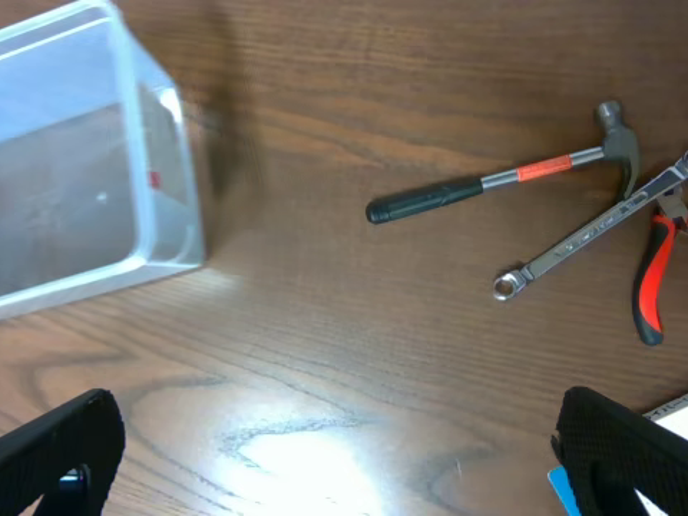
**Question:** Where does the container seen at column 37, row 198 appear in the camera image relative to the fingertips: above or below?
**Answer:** In the camera image, the container seen at column 37, row 198 is above the fingertips.

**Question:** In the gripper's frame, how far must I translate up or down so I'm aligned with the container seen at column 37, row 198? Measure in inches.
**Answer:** The gripper should go 2.0 in down.

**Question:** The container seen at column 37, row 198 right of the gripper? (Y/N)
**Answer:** N

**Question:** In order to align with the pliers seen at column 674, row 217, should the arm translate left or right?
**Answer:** Should be right.

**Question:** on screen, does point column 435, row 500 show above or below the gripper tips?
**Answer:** Point column 435, row 500 appears below the gripper tips in the frame.

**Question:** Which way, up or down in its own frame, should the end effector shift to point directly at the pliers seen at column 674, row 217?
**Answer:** Move the gripper down.

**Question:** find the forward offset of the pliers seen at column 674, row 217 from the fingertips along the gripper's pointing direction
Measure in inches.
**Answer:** 8.0 in in the pointing direction.

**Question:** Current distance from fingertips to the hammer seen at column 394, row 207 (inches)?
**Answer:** It measures 10.0 in.

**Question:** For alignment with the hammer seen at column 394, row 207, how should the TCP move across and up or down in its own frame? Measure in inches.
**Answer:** It's 1.7 in right and 1.4 in down.

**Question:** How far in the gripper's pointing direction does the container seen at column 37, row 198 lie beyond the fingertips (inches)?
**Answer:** Around 12.5 in forward.

